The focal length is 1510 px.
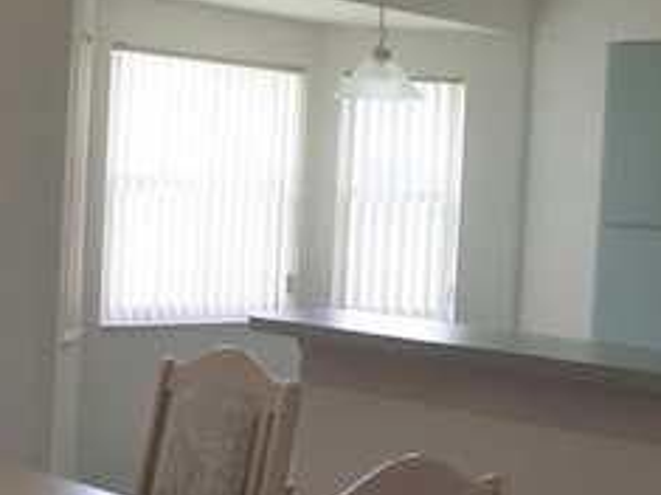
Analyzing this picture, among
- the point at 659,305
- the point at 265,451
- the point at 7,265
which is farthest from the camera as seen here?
the point at 659,305

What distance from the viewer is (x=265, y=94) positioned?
6.81 meters

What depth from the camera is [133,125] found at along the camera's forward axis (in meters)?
6.20

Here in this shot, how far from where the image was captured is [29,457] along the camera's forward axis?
4967 mm

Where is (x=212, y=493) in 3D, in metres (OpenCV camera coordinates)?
(-0.23, 0.49, 2.98)

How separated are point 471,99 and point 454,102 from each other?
0.08 metres

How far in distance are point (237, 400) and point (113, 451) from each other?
3.36 metres

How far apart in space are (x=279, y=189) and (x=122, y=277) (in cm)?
104

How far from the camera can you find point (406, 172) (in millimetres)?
7027

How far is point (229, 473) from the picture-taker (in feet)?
9.73

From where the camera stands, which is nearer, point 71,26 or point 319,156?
point 71,26

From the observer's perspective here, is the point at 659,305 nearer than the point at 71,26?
No

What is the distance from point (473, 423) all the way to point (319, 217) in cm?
375

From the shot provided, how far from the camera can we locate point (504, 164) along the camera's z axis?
22.9 ft

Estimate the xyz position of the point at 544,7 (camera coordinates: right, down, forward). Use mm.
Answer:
(976, -1102, 6997)

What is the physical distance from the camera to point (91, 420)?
6115mm

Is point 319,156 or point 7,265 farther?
point 319,156

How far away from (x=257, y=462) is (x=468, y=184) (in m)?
4.17

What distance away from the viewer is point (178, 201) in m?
6.41

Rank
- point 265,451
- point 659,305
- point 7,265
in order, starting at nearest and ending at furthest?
1. point 265,451
2. point 7,265
3. point 659,305

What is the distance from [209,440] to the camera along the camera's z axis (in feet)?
9.86

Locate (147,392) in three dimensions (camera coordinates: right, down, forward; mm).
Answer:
(-770, 610, 6312)

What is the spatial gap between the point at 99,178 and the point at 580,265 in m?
2.24
